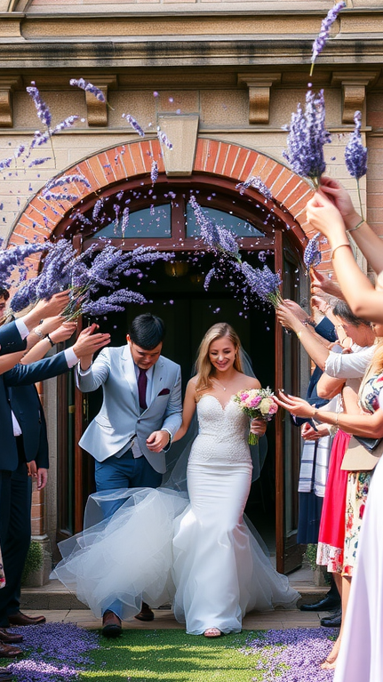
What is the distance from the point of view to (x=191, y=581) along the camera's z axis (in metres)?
5.85

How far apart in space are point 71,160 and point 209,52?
1297mm

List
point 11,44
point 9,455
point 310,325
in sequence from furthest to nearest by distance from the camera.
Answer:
point 11,44, point 310,325, point 9,455

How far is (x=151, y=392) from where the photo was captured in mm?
6327

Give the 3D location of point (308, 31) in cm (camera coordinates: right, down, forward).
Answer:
(88, -232, 686)

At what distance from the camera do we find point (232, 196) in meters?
7.10

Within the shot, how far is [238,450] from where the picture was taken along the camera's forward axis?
6165 mm

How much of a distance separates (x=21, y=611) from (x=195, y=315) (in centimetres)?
780

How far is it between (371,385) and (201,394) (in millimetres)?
2699

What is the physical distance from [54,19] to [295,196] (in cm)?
227

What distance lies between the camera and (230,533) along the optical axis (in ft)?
19.4

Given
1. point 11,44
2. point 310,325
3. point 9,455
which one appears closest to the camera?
point 9,455

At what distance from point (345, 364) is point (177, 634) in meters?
2.40

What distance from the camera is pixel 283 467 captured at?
23.0ft

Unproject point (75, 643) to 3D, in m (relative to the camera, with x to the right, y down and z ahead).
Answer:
(-0.69, 1.79, 5.27)

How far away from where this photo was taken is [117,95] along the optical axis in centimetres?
698

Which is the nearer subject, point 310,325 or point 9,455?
point 9,455

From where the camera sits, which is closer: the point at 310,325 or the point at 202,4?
the point at 310,325

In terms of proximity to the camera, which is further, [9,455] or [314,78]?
[314,78]

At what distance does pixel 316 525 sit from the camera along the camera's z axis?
5873 millimetres

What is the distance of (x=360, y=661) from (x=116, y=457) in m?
3.68

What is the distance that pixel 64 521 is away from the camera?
709 cm

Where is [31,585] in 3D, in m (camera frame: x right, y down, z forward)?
(-1.20, 1.83, 6.68)
